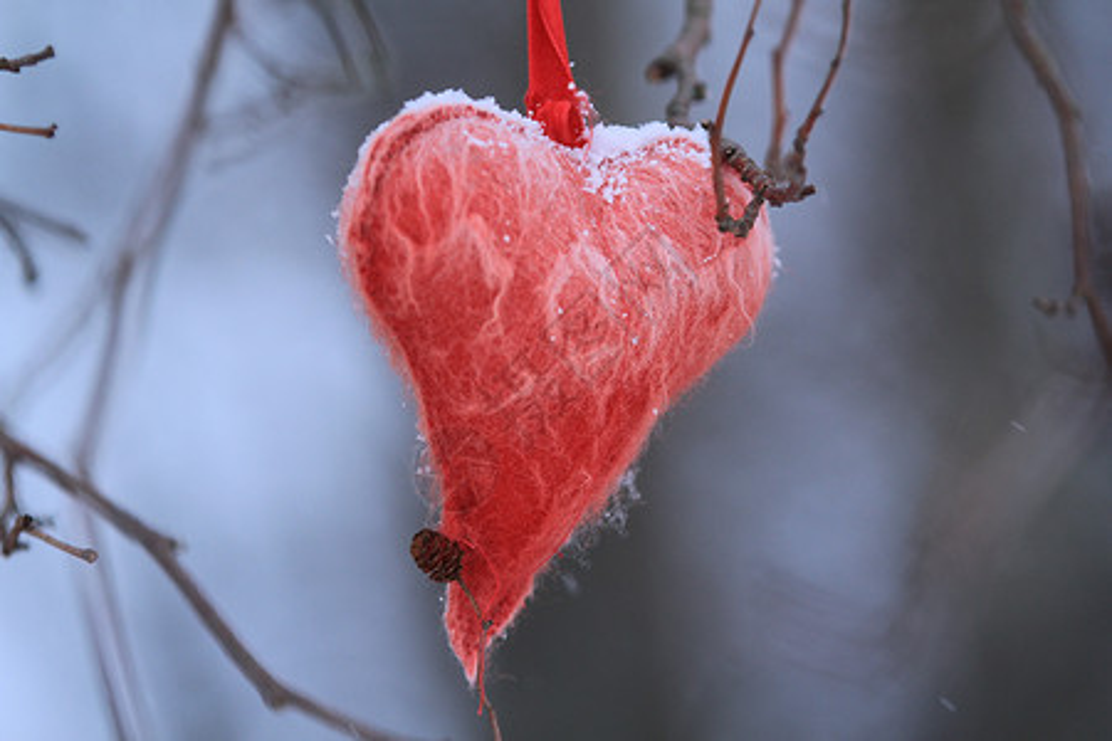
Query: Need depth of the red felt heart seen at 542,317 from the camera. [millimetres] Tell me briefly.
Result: 360 millimeters from the camera.
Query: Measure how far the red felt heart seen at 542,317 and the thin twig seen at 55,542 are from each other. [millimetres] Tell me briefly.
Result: approx 116 millimeters
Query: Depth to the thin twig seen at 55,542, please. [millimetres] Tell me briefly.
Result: Depth: 364 millimeters.
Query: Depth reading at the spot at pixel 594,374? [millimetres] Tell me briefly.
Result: 373 millimeters, roughly.
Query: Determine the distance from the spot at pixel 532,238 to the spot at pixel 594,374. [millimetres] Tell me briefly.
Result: I get 36 millimeters.
